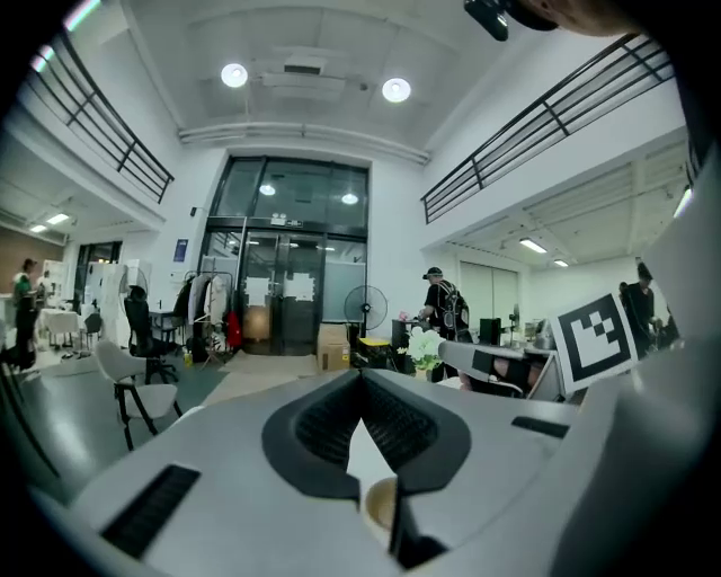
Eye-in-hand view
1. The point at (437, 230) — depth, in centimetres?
337.2 cm
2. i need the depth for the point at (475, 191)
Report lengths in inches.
99.7 in
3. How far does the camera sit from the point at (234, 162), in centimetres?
336.5 cm
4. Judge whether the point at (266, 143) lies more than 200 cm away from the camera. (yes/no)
Yes
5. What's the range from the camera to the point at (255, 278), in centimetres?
325.7 cm
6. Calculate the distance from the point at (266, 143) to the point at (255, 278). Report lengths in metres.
3.389 m
